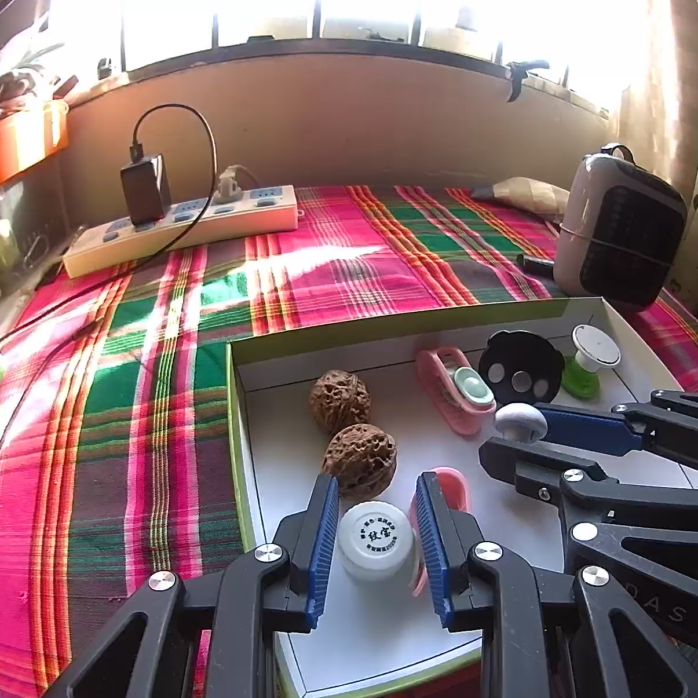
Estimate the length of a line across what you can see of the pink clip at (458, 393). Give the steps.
Physical span ≈ 4.5 cm
Opposite edges: (428, 350), (480, 425)
Apparent span = √((480 − 428)² + (425 − 350)²) = 91 px
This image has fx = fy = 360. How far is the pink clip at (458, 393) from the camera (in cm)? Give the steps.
Distance from the camera = focal length × physical span ÷ apparent span = 360 × 4.5 ÷ 91 = 17.8 cm
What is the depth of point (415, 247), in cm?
30.0
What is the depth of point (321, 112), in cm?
37.2
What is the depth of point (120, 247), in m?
0.256
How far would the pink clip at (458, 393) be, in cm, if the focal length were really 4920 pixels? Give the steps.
Distance from the camera = focal length × physical span ÷ apparent span = 4920 × 4.5 ÷ 91 = 243.3 cm
